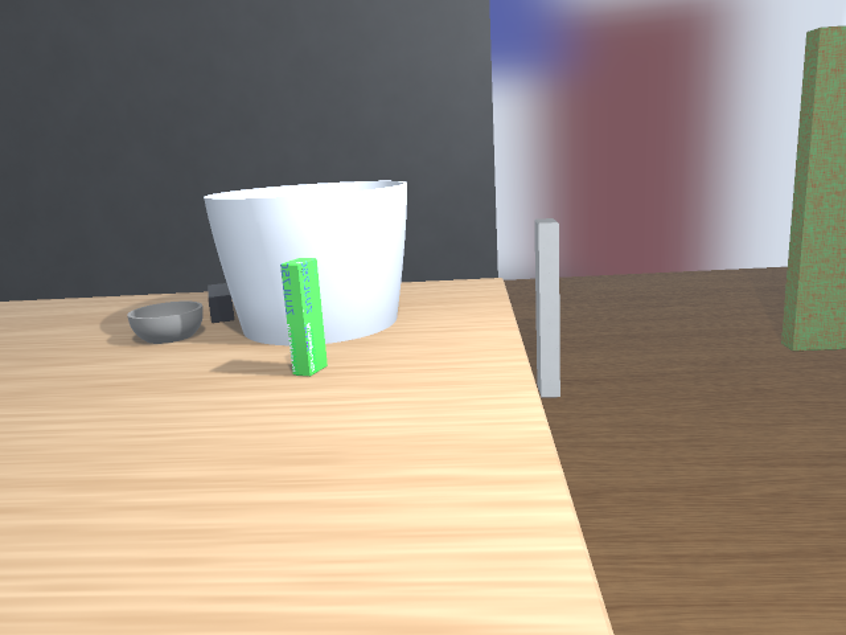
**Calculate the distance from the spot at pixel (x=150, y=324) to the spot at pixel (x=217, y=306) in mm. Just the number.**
80

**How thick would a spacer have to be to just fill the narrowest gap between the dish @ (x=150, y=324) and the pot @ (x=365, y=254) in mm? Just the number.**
28

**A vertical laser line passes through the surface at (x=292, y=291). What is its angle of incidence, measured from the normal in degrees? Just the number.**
90

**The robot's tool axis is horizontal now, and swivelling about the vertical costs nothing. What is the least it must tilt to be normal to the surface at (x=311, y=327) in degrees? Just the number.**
1

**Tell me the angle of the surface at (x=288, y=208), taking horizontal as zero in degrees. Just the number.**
86

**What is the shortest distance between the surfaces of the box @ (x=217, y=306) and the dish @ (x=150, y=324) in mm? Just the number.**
16

